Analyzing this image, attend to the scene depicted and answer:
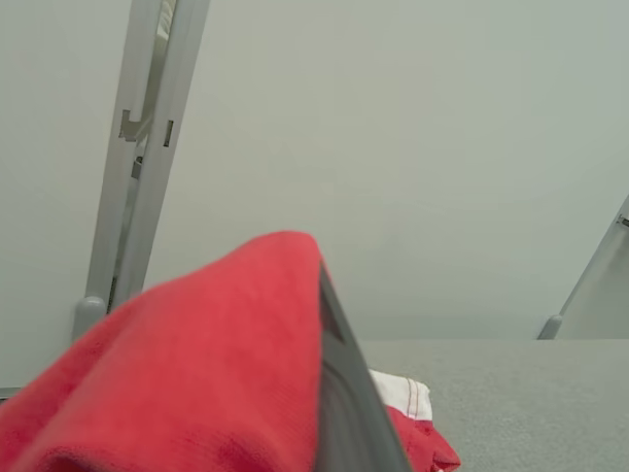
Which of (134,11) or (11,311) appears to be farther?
(11,311)

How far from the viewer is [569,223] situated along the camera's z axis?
1072 mm

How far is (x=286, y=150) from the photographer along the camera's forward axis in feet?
2.35

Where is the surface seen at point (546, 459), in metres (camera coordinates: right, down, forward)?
(0.208, 0.202, 0.479)

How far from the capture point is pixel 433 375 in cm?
55.6

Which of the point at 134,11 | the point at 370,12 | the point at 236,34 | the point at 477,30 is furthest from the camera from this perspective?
the point at 477,30

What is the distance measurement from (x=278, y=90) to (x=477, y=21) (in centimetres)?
32.1

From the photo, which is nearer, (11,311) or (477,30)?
(11,311)

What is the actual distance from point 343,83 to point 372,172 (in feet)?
0.51

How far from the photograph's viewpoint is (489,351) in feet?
2.14

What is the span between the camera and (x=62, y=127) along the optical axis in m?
0.57

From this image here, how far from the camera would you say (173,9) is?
0.57 metres

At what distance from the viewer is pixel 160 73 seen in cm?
59.9

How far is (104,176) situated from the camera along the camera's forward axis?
0.62m

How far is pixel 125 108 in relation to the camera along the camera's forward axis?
597 mm

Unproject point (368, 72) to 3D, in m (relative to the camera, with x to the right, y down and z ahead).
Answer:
(0.075, -0.230, 0.714)

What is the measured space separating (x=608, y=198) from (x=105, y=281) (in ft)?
3.26

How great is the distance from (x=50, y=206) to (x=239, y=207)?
25.2 centimetres

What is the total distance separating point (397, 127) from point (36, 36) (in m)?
0.51

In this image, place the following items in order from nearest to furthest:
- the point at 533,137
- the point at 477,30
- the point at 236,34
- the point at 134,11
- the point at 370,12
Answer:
the point at 134,11 < the point at 236,34 < the point at 370,12 < the point at 477,30 < the point at 533,137

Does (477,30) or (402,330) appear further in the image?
(402,330)

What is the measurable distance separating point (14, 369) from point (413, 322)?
2.281 feet

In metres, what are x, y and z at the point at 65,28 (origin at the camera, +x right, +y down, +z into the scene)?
(-0.276, -0.230, 0.527)
